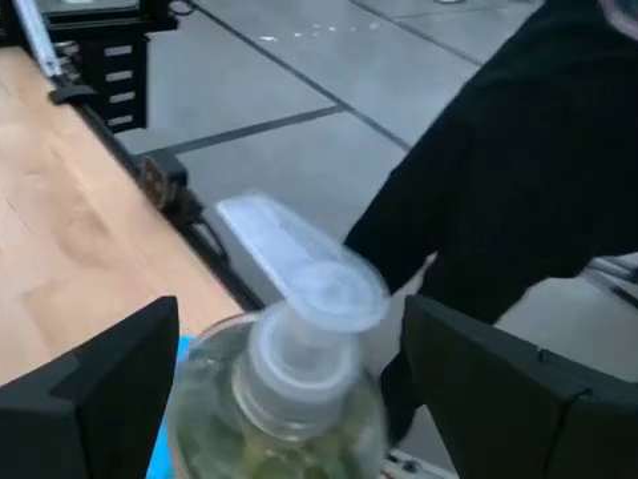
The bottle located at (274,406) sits 2.2 centimeters from the gripper's fingertips.
